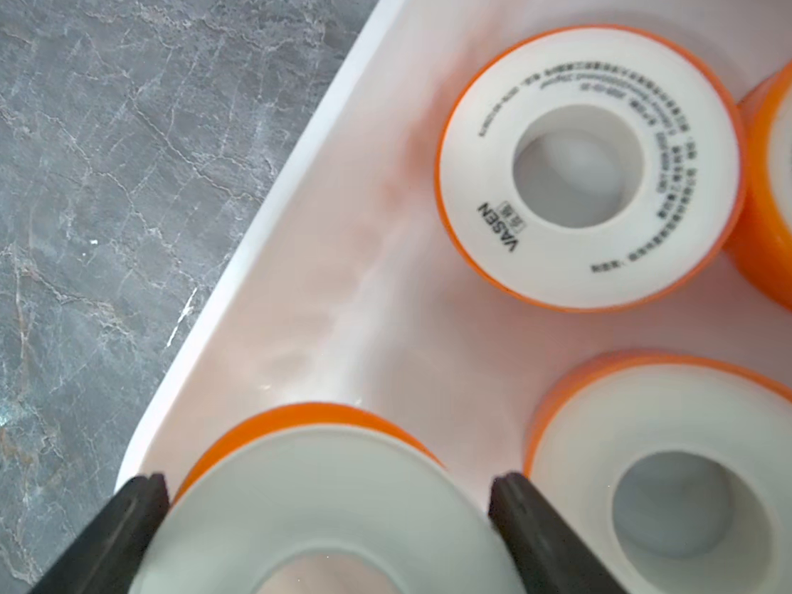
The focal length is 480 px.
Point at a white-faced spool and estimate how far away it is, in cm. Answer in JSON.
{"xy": [589, 165], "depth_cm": 13.9}
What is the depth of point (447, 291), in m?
0.156
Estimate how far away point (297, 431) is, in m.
0.084
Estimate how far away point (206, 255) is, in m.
0.196
